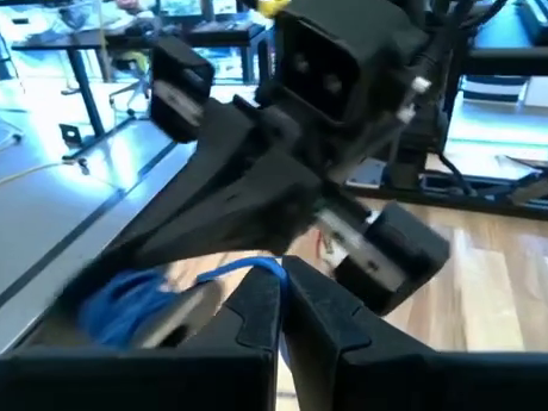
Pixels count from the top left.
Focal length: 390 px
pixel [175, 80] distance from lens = 0.22 meters
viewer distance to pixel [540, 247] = 0.52 meters
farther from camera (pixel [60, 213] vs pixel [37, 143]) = pixel [37, 143]
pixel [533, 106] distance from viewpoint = 2.67 meters
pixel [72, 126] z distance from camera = 2.88 meters
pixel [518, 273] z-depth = 0.49 meters
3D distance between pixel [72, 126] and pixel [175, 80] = 3.11 meters
